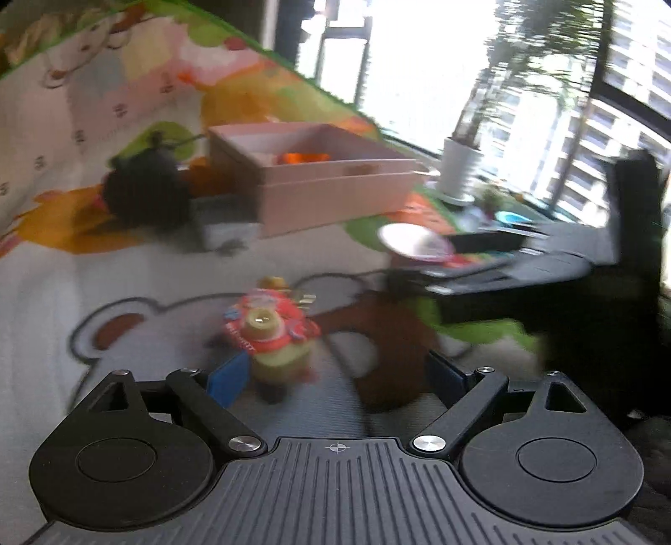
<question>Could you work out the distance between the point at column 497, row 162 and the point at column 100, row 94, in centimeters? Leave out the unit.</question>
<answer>224.4</answer>
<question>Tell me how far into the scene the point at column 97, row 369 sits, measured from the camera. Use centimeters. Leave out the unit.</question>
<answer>14.1</answer>
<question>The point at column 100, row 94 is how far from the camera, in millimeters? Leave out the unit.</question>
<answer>393</answer>
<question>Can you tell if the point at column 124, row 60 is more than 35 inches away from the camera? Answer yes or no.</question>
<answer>no</answer>
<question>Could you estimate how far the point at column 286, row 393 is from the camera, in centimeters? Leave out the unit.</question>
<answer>16.0</answer>
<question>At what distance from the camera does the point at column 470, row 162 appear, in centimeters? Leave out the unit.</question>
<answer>170.4</answer>
